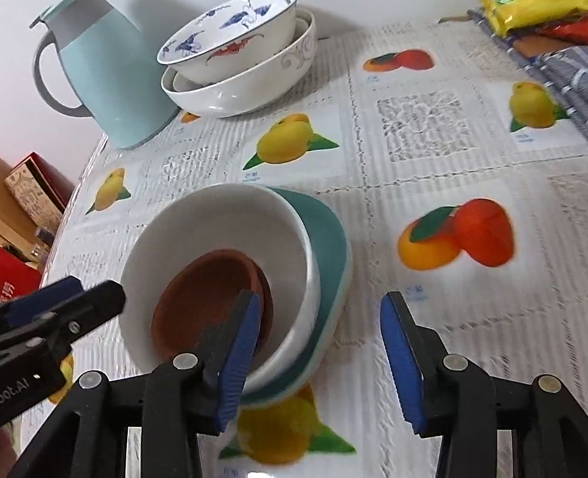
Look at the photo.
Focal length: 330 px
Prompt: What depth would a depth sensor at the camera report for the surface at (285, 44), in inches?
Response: 12.2in.

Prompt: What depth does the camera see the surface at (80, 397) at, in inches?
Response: 2.4in.

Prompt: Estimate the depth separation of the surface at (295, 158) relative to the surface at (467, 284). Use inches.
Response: 3.9in.

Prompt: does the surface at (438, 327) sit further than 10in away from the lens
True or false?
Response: False.

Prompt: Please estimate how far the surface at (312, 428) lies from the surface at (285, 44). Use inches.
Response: 13.8in.

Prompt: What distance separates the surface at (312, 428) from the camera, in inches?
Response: 6.9in.

